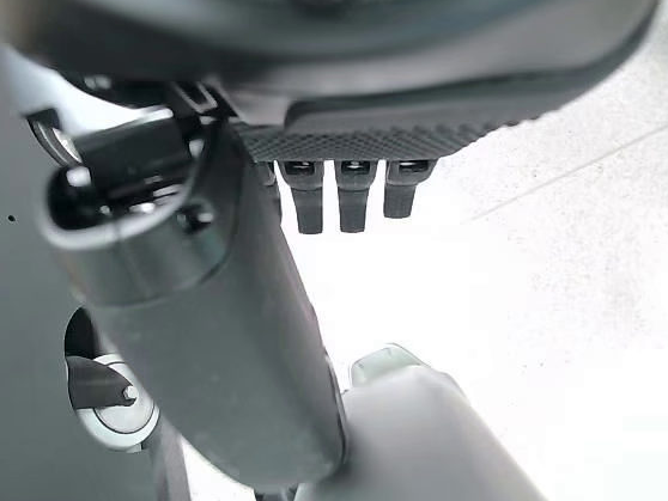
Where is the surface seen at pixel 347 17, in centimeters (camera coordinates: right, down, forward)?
(0.2, -2.9, 4.6)

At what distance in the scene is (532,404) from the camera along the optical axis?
429 mm

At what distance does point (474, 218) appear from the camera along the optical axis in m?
0.510

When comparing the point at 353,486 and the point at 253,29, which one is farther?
the point at 353,486

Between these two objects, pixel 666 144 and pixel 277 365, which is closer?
pixel 277 365

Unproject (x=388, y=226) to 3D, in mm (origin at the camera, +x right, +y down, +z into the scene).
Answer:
(80, -36, 540)

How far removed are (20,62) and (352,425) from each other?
0.135 metres

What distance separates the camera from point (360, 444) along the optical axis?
123 mm

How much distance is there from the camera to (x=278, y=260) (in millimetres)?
68

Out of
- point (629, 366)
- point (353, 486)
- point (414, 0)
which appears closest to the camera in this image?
point (414, 0)

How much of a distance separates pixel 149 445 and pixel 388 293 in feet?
1.355

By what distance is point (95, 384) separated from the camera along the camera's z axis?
1.534 ft

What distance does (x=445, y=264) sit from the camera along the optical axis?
50.2cm

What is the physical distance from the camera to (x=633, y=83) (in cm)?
50.7

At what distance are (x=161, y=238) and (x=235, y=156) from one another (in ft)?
0.068

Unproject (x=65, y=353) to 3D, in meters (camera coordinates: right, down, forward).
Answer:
(-0.360, 0.138, 0.454)

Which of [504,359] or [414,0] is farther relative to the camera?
[504,359]

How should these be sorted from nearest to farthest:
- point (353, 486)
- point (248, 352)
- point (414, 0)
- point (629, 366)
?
point (414, 0)
point (248, 352)
point (353, 486)
point (629, 366)

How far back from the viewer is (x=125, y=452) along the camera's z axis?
0.460 metres

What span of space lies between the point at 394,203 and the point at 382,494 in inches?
4.09

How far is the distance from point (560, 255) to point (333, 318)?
0.307 meters

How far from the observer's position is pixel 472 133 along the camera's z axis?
0.246ft

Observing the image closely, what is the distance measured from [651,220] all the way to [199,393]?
566 mm
